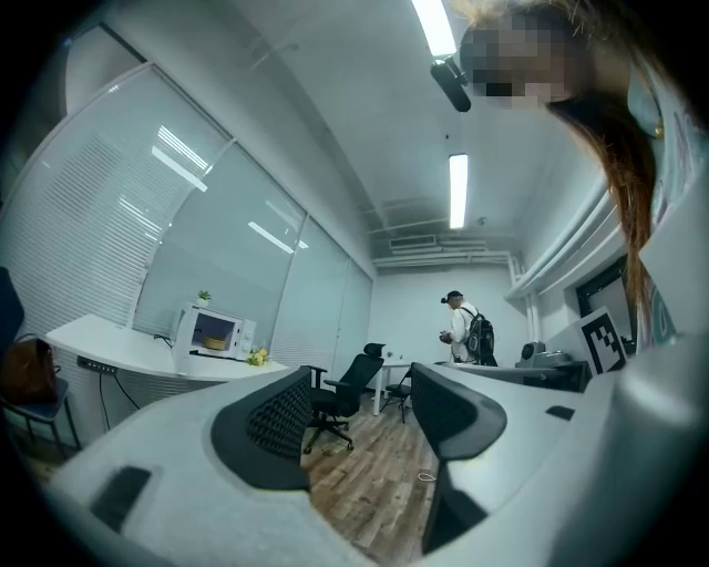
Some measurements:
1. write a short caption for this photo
a fisheye view of a white office with glass partitions and a person standing at the far end.
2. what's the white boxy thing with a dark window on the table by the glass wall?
a microwave
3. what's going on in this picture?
a wide, distorted view of an office shows someone with a backpack standing near the back wall, another person with long hair close to the camera, and desks, chairs and a microwave around the room.
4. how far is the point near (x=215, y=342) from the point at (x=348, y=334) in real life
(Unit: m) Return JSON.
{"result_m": 2.05}
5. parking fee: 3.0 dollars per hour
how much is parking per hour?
3.0 dollars
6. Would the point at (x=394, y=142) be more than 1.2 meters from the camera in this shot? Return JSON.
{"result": true}
